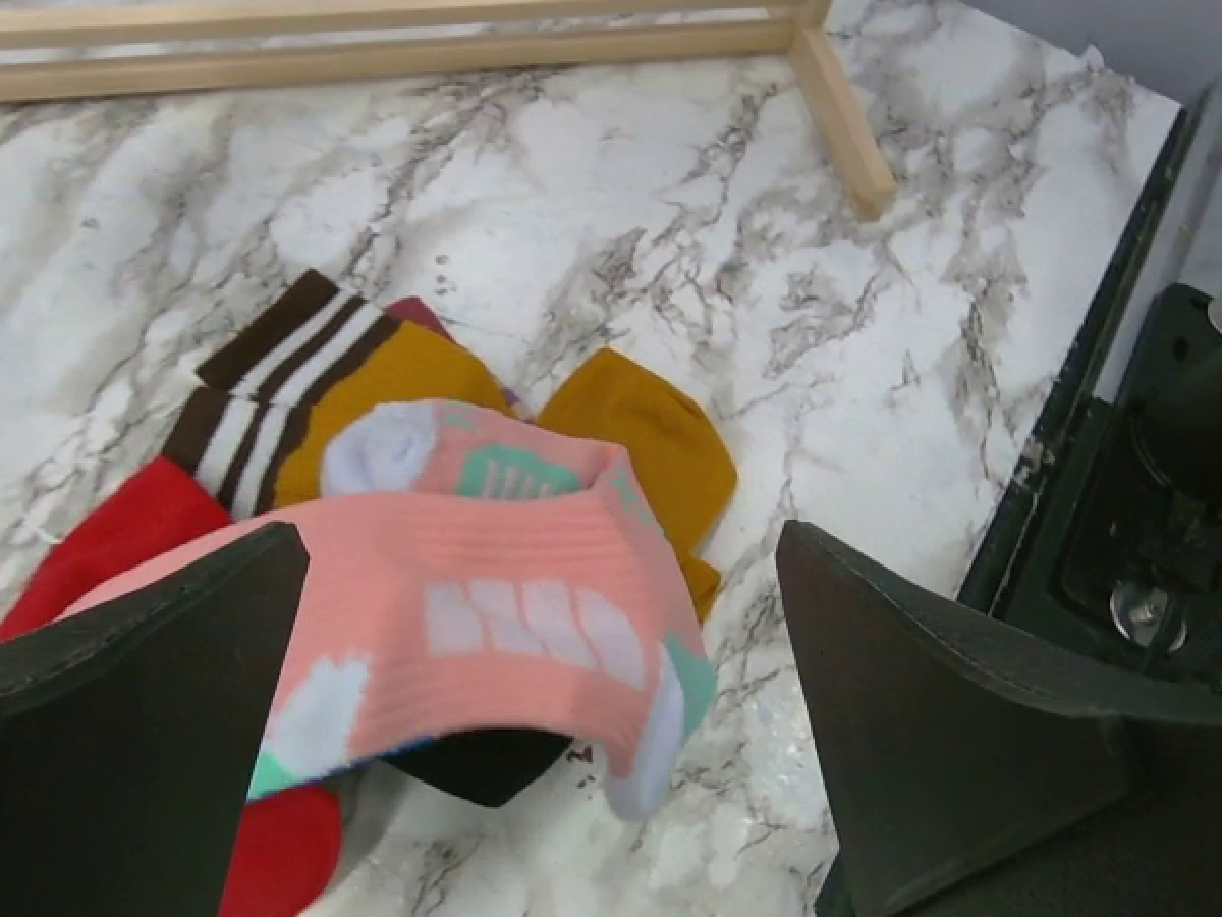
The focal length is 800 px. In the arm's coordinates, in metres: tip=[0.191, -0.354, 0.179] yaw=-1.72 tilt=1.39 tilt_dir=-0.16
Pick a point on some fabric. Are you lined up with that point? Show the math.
Fabric: pixel (455, 614)
Going straight down, the gripper lands at: (531, 641)
Gap right in the image ≈ -0.020 m
Gap up in the image ≈ 0.006 m
Image right, in the arm's axes = (cos(yaw), sin(yaw)) = (cos(-1.72), sin(-1.72)) = (-0.149, -0.989)
Image up, in the arm's axes = (-sin(yaw), cos(yaw)) = (0.989, -0.149)
Move = gap right · image right + gap up · image up = -0.020 · (-0.149, -0.989) + 0.006 · (0.989, -0.149) = (0.009, 0.019) m
Target = tip + move = (0.191, -0.354) + (0.009, 0.019) = (0.200, -0.335) m
Length of the move = √(0.009² + 0.019²) = 0.021 m
Lined up (within 0.02 m)? 0.021 ≥ 0.02, so no
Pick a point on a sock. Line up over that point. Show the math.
Sock: pixel (614, 400)
Going straight down, the gripper lands at: (531, 641)
Gap right in the image ≈ 0.033 m
Gap up in the image ≈ 0.122 m
Image right, in the arm's axes = (cos(yaw), sin(yaw)) = (cos(-1.72), sin(-1.72)) = (-0.149, -0.989)
Image up, in the arm's axes = (-sin(yaw), cos(yaw)) = (0.989, -0.149)
Move = gap right · image right + gap up · image up = 0.033 · (-0.149, -0.989) + 0.122 · (0.989, -0.149) = (0.116, -0.051) m
Target = tip + move = (0.191, -0.354) + (0.116, -0.051) = (0.307, -0.405) m
Length of the move = √(0.116² + (-0.051)²) = 0.127 m
Lined up already (within 0.02 m)? 0.127 ≥ 0.02, so no
